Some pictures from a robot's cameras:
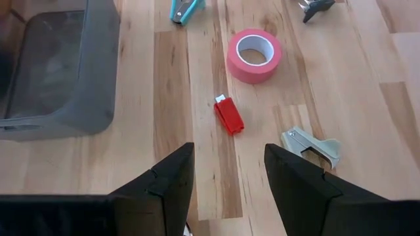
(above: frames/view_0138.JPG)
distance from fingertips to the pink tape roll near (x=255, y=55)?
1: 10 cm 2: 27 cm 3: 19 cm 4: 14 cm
3

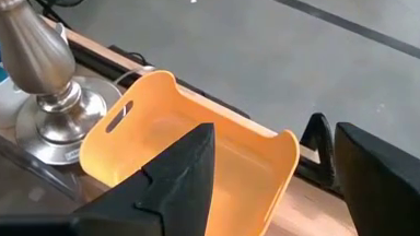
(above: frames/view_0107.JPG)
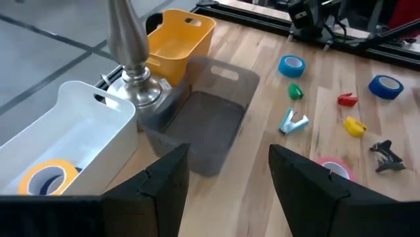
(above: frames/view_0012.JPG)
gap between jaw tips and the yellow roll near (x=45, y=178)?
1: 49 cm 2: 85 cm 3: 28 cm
3

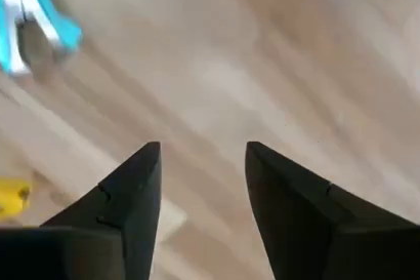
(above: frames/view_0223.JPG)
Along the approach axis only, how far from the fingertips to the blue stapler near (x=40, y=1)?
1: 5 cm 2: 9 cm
2

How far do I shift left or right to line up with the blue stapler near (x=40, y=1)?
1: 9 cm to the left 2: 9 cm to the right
1

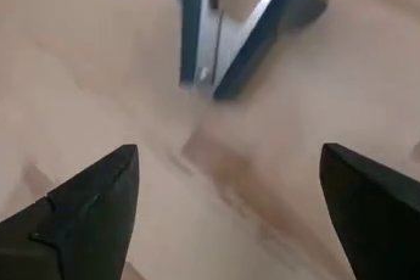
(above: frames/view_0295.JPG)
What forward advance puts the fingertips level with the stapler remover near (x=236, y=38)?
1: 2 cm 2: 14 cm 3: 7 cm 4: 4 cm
4

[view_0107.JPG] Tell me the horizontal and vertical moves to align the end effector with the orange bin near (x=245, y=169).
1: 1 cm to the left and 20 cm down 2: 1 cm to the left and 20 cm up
1

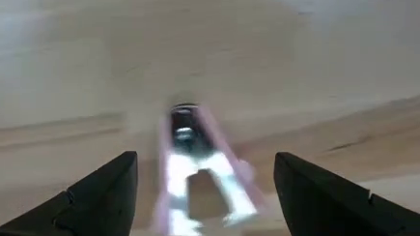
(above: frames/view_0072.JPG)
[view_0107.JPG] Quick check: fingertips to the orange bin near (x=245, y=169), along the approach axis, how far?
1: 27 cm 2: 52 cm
1

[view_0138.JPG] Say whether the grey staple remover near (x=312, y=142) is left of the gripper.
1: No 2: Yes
1

